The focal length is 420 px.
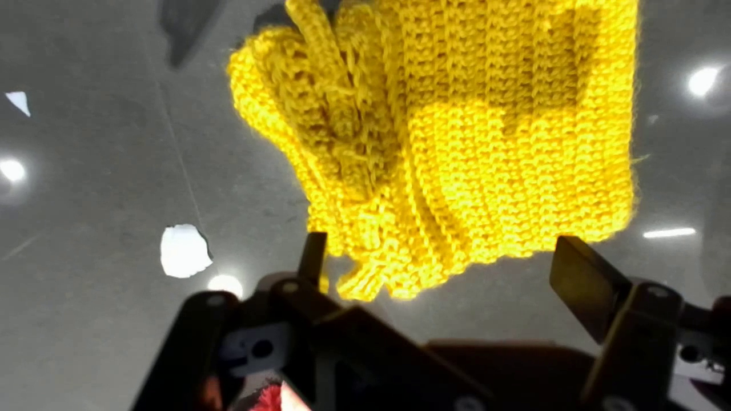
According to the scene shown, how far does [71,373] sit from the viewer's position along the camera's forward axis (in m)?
0.336

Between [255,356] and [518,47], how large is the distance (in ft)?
0.643

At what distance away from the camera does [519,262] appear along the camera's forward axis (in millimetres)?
300

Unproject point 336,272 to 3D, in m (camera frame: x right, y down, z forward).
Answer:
(-0.021, 0.046, 0.296)

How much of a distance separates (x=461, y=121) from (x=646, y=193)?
0.148 m

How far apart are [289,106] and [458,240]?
4.83 inches

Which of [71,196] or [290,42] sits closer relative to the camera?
[290,42]

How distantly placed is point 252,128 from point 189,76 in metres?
0.045

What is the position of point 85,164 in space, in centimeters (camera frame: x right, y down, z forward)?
(-17.7, -2.7, 26.4)

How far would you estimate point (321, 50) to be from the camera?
0.199 meters

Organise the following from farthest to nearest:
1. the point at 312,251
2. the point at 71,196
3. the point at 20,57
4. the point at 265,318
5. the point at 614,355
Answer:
the point at 71,196, the point at 20,57, the point at 312,251, the point at 265,318, the point at 614,355

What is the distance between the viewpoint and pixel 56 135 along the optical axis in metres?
0.256

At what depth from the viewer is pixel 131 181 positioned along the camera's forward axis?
26.9cm

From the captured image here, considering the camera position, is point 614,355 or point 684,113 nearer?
point 614,355

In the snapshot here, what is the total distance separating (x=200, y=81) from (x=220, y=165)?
0.052 m

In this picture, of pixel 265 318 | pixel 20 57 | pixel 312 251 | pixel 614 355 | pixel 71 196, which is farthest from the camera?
pixel 71 196

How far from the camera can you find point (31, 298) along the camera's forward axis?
30.6cm

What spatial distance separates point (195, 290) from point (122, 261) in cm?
5.3

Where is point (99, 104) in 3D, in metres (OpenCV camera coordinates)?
(-0.158, -0.061, 0.248)

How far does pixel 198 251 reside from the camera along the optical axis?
0.291m

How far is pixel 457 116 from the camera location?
0.229 metres

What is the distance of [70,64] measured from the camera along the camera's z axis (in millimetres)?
239
